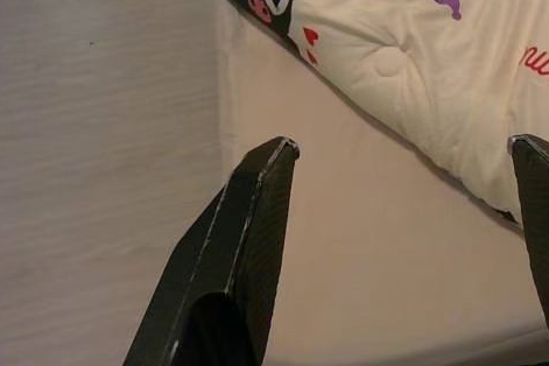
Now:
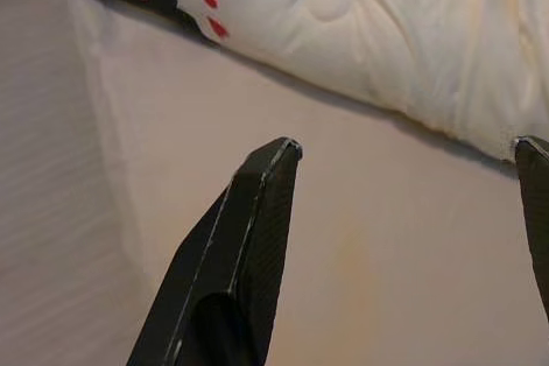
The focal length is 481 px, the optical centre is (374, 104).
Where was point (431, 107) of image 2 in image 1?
[437, 154]
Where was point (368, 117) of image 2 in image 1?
[399, 145]
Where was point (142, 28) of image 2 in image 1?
[261, 37]
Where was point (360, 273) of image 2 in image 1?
[362, 249]
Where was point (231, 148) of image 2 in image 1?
[302, 143]
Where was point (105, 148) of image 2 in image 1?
[222, 120]
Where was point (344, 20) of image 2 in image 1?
[394, 79]
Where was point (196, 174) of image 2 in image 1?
hidden
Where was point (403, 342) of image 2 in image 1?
[376, 299]
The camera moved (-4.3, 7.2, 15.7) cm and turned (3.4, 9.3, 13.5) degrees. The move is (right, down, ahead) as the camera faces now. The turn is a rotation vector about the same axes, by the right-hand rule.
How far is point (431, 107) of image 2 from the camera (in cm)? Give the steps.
Match in image 1: (437, 154)
Lens distortion: small
Without the rotation = (437, 154) rotated by (-3.4, -9.3, -13.5) degrees = (373, 175)
Parallax in y = 175 − 107 = 68 px
Pixels from centre = 175 − 104 = 71 px
Depth = (focal length × move down − pixels from centre × move ahead) ÷ parallax = (481 × 7.2 − 71 × 15.7) ÷ 68 = (3463.2 − 1114.7) ÷ 68 = 2348.5 ÷ 68 = 34.5 cm
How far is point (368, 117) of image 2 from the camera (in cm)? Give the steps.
Match in image 1: (399, 145)
Lens distortion: small
Without the rotation = (399, 145) rotated by (-3.4, -9.3, -13.5) degrees = (334, 176)
Parallax in y = 176 − 117 = 59 px
Pixels from centre = 176 − 104 = 72 px
Depth = (focal length × move down − pixels from centre × move ahead) ÷ parallax = (481 × 7.2 − 72 × 15.7) ÷ 59 = (3463.2 − 1130.4) ÷ 59 = 2332.8 ÷ 59 = 39.5 cm
